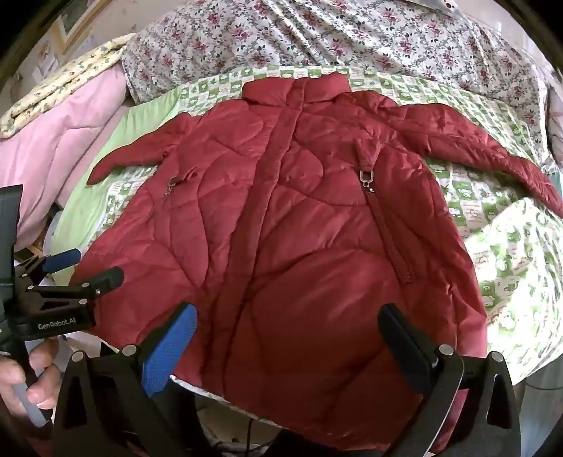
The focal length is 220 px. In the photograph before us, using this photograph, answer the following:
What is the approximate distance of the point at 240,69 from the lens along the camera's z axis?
1.649 feet

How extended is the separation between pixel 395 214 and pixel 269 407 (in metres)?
0.25

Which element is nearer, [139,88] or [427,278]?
[427,278]

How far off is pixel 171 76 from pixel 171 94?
7.1 cm

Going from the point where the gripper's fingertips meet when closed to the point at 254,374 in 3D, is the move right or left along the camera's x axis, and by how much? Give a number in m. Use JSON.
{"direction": "left", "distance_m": 0.031}

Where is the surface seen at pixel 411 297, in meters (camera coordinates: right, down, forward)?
(0.120, 0.054, 0.176)

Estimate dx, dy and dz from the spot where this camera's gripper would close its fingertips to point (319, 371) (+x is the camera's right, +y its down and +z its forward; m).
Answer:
(0.028, 0.075, 0.031)

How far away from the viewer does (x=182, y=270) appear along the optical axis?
267mm

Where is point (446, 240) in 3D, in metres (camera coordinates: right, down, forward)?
(0.162, 0.000, 0.176)

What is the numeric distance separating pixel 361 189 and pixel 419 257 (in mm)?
117

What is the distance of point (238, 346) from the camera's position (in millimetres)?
199

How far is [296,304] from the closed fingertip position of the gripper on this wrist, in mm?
73

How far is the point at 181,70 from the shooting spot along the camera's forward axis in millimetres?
504

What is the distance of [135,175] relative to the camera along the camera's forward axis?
0.43 m

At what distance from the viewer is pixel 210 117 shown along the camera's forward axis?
1.408 feet

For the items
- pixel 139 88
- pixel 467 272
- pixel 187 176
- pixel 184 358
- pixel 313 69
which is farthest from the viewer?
pixel 139 88

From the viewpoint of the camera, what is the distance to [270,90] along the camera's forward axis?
432 mm

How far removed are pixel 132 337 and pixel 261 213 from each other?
0.24 meters

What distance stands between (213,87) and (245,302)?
2.198 ft

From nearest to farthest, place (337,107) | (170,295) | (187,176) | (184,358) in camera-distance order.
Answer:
1. (184,358)
2. (170,295)
3. (187,176)
4. (337,107)

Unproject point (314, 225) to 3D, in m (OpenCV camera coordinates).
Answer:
(0.033, -0.018, 0.246)

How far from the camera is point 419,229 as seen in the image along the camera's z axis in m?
0.21

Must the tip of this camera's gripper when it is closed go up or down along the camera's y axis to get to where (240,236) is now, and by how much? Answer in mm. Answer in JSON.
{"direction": "up", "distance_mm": 42}

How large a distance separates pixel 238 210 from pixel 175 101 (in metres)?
0.62

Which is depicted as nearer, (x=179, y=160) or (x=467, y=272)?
(x=467, y=272)

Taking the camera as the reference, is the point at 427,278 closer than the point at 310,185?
Yes

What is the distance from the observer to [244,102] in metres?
0.45
